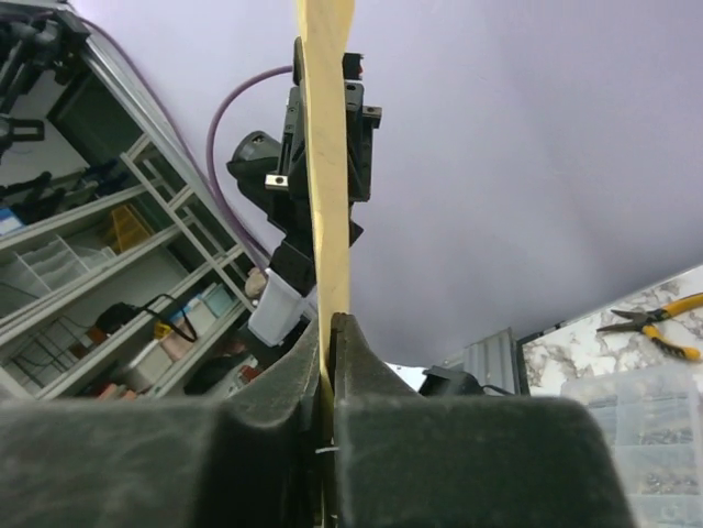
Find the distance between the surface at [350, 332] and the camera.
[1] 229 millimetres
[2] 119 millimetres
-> 2
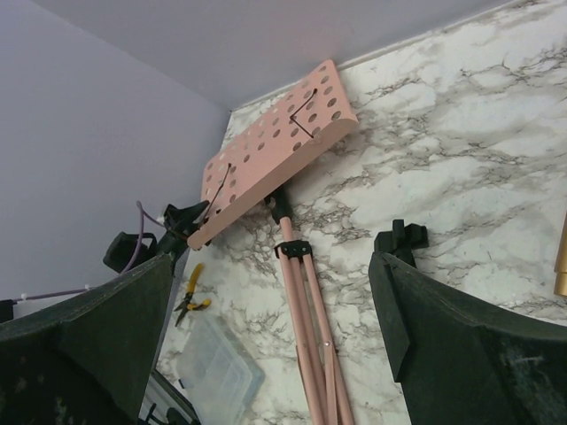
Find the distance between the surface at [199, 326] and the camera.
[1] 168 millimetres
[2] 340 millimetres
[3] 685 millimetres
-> 3
